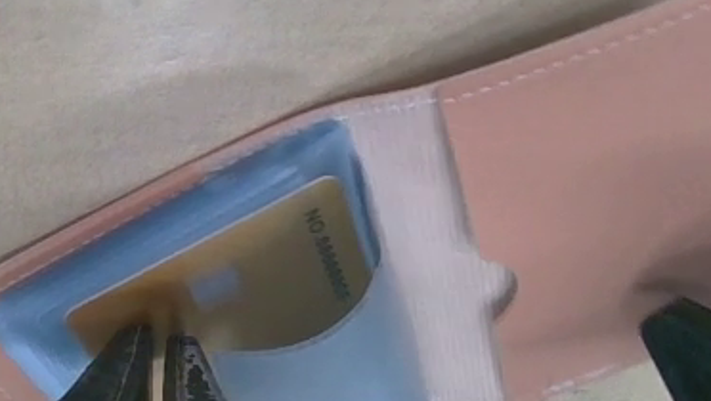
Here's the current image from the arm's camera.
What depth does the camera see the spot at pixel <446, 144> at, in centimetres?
15.8 cm.

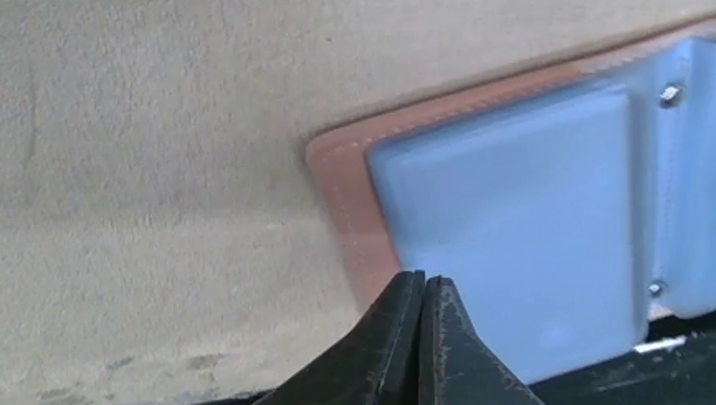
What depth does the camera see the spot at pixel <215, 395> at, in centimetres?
20.2 cm.

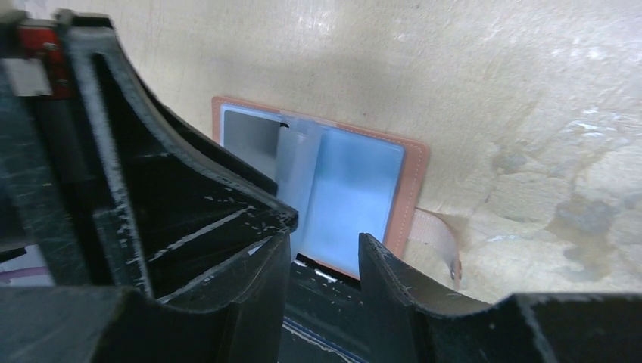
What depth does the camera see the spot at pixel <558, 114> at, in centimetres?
15.6 cm.

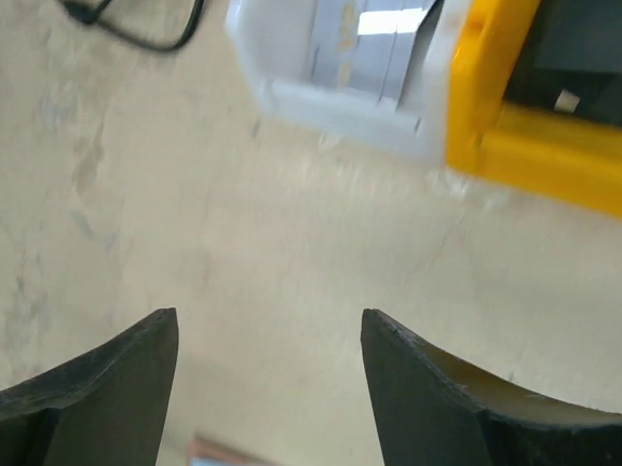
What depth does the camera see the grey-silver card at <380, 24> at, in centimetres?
26.0 cm.

